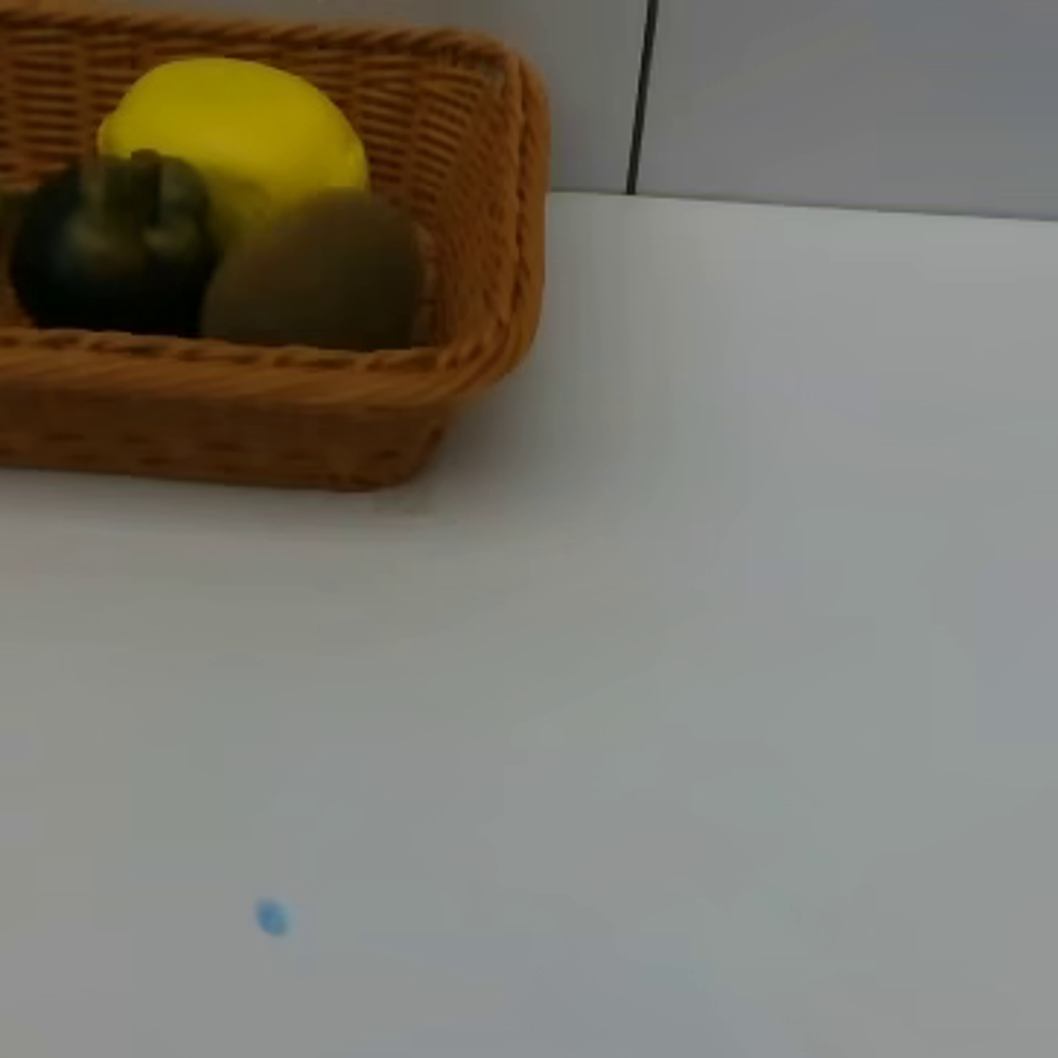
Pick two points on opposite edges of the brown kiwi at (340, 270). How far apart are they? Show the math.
True size ≈ 6.8 cm
Edge pixels: (222, 264), (423, 275)
Apparent size = √((423 - 222)² + (275 - 264)²) = 201 px
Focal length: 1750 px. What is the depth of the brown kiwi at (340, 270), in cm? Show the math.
Depth = focal length × true size / apparent size = 1750 × 6.8 / 201 = 59.2 cm
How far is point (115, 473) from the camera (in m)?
0.588
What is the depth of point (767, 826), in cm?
50.2
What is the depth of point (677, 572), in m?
0.573
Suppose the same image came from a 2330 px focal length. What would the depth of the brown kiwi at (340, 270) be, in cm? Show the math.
Depth = focal length × true size / apparent size = 2330 × 6.8 / 201 = 78.8 cm
